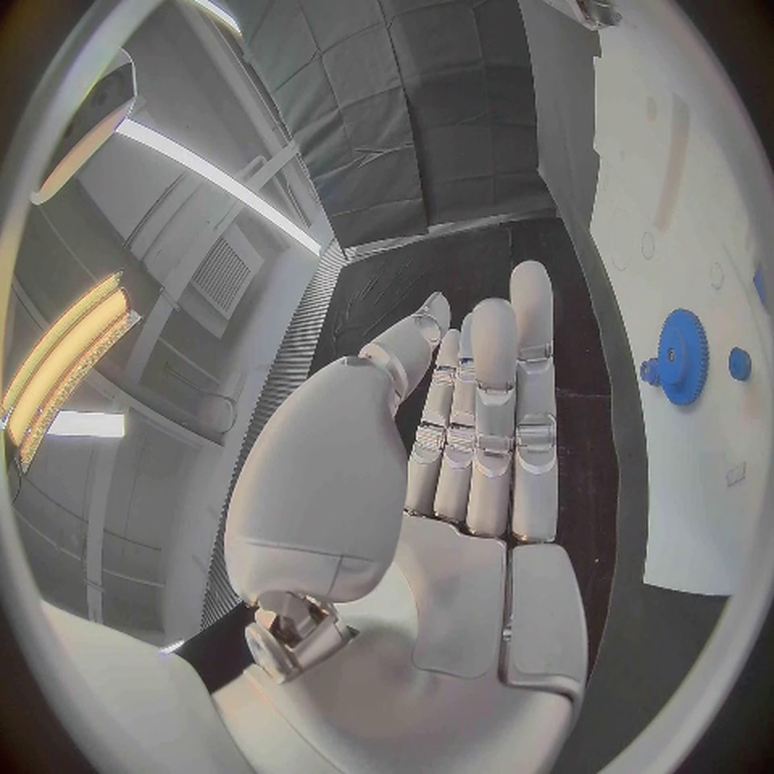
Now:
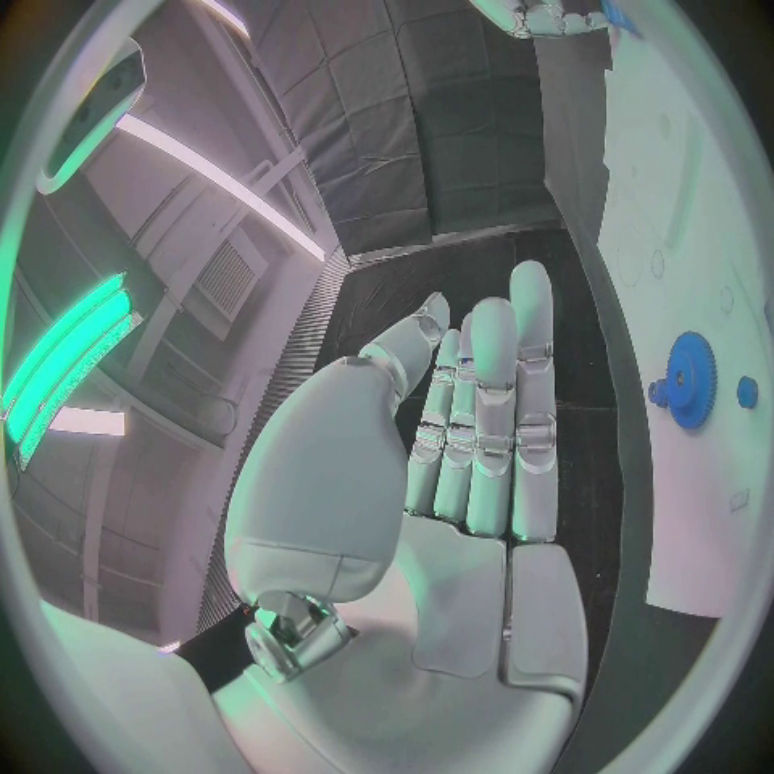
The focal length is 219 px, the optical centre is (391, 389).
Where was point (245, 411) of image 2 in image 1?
[244, 408]
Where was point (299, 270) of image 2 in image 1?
[294, 264]
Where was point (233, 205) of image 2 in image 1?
[227, 202]
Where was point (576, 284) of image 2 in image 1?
[572, 273]
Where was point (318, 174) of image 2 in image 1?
[312, 168]
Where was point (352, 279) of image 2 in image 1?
[348, 272]
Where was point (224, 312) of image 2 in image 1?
[221, 309]
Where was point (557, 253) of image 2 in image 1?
[552, 243]
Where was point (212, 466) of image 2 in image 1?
[211, 464]
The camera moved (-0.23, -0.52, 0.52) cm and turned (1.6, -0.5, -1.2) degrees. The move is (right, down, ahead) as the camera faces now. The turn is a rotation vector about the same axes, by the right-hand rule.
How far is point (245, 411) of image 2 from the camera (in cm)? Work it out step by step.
In image 1: (244, 408)
Lens distortion: too large to triangulate
Depth: about 146.3 cm
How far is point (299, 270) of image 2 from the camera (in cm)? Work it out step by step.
In image 1: (294, 264)
Lens distortion: too large to triangulate
Depth: about 191.5 cm
